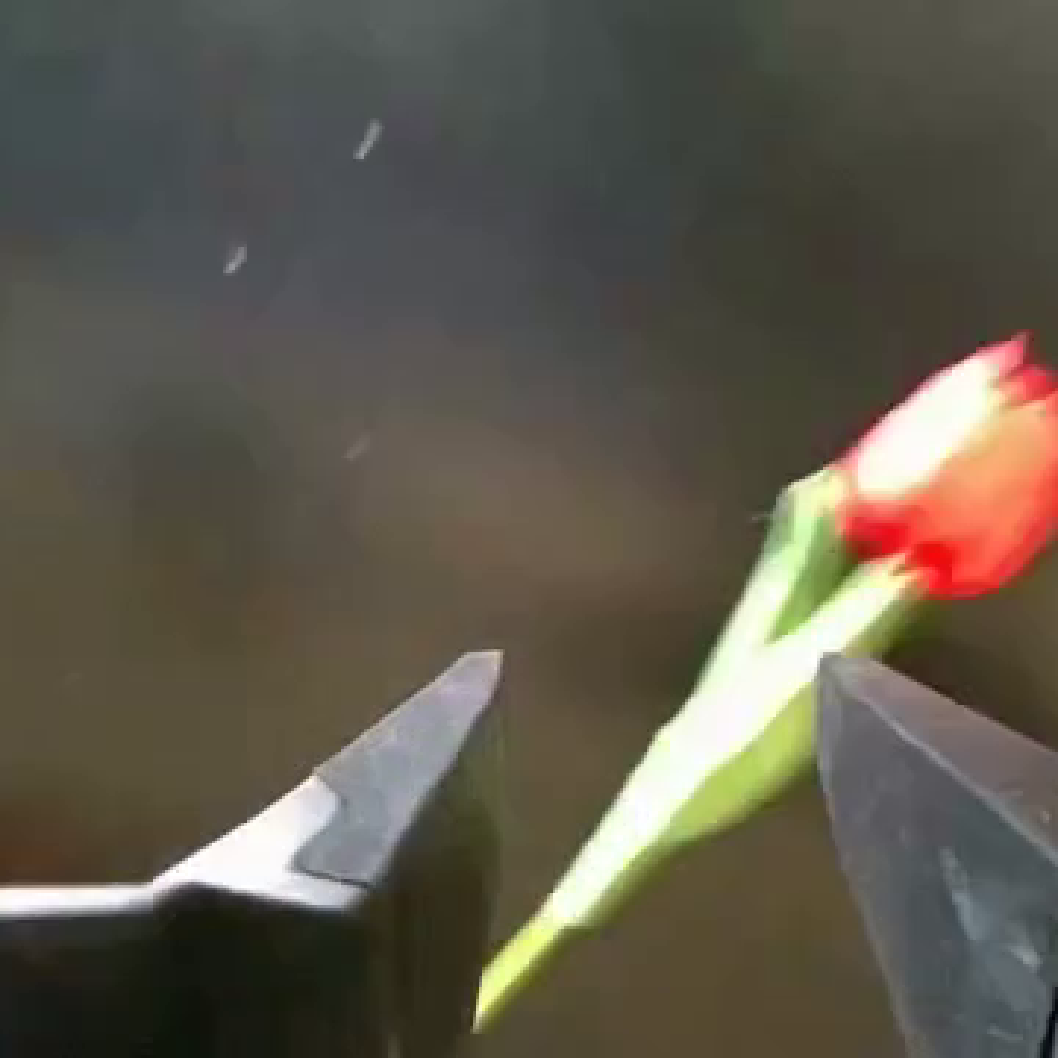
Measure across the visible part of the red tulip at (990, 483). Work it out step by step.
Actual size ≈ 4.0 cm
Endpoints: (908, 401), (1047, 540)
Size in pixels = √((1047 - 908)² + (540 - 401)²) = 197 px
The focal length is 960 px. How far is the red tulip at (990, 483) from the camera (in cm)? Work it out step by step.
Depth = focal length × actual size / size in pixels = 960 × 4.0 / 197 = 19.5 cm
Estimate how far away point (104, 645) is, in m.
0.251
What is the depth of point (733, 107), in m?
0.225
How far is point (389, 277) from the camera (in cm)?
23.9
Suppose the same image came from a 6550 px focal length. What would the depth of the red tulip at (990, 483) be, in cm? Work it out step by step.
Depth = focal length × actual size / size in pixels = 6550 × 4.0 / 197 = 133.0 cm
